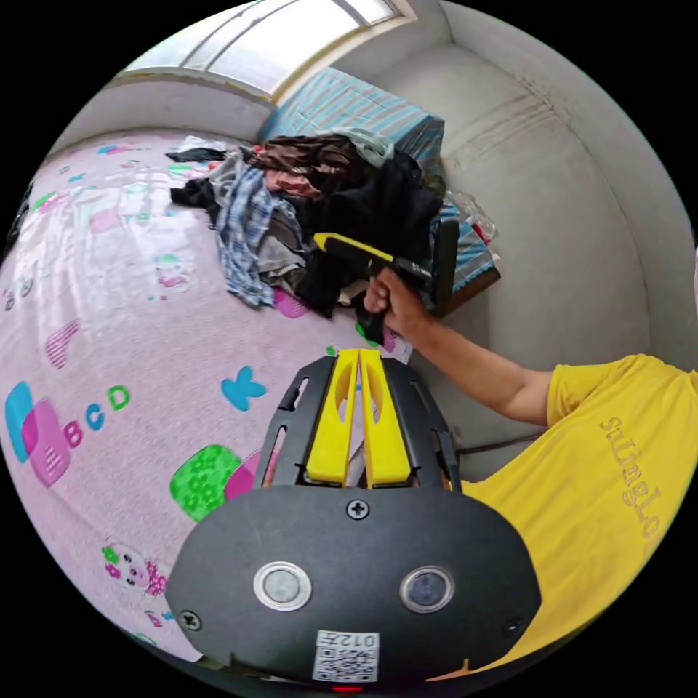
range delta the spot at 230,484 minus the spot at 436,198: -504 mm
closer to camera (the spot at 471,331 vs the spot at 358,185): the spot at 358,185
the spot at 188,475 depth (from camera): 249 mm
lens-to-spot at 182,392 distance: 311 mm
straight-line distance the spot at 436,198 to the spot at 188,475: 1341 mm
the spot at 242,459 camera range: 333 mm
